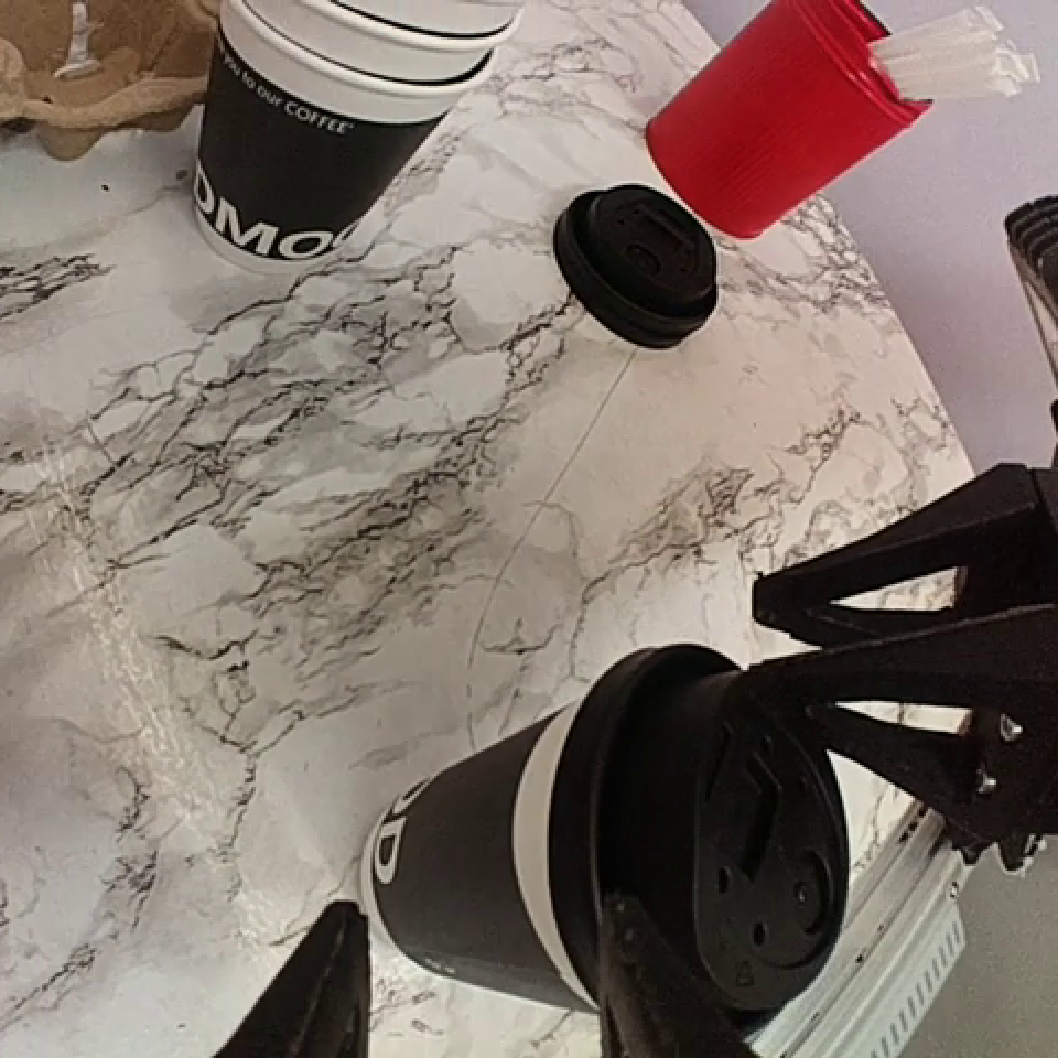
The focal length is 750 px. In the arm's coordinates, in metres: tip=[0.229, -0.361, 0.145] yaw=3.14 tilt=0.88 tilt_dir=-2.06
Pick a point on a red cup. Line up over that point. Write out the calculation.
Red cup: at (794, 100)
Where the gripper would land: (266, 848)
Gap right in the image ≈ 0.219 m
Gap up in the image ≈ 0.350 m
Image right, in the arm's axes = (cos(yaw), sin(yaw)) = (cos(3.14), sin(3.14)) = (-1.000, 0.002)
Image up, in the arm's axes = (-sin(yaw), cos(yaw)) = (-0.002, -1.000)
Move = gap right * image right + gap up * image up = 0.219 * (-1.000, 0.002) + 0.350 * (-0.002, -1.000) = (-0.220, -0.350) m
Goal = tip + move = (0.229, -0.361) + (-0.220, -0.350) = (0.009, -0.711) m
Length of the move = sqrt((-0.220)^2 + (-0.350)^2) = 0.413 m
Lined up to begin with (within 0.02 m)? 0.413 >= 0.02, so no
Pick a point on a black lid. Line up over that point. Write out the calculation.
Black lid: at (635, 258)
Where the gripper would land: (266, 848)
Gap right in the image ≈ 0.146 m
Gap up in the image ≈ 0.248 m
Image right, in the arm's axes = (cos(yaw), sin(yaw)) = (cos(3.14), sin(3.14)) = (-1.000, 0.002)
Image up, in the arm's axes = (-sin(yaw), cos(yaw)) = (-0.002, -1.000)
Move = gap right * image right + gap up * image up = 0.146 * (-1.000, 0.002) + 0.248 * (-0.002, -1.000) = (-0.146, -0.248) m
Goal = tip + move = (0.229, -0.361) + (-0.146, -0.248) = (0.083, -0.609) m
Length of the move = sqrt((-0.146)^2 + (-0.248)^2) = 0.288 m
Lined up to begin with (within 0.02 m)? 0.288 >= 0.02, so no
